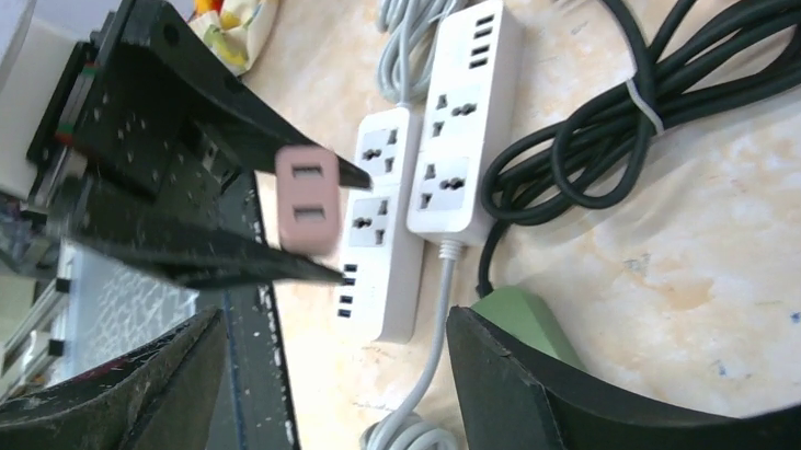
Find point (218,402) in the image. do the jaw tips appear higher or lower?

The jaw tips are higher in the image.

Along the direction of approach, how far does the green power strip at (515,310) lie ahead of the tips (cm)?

Close to 5.3 centimetres.

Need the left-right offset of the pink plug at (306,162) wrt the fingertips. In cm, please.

About 1.5 centimetres to the left.

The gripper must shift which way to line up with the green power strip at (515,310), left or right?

Should be right.

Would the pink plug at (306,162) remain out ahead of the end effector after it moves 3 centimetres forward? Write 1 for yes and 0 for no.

1

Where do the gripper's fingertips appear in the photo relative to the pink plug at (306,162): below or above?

In the photo, the gripper's fingertips are below the pink plug at (306,162).

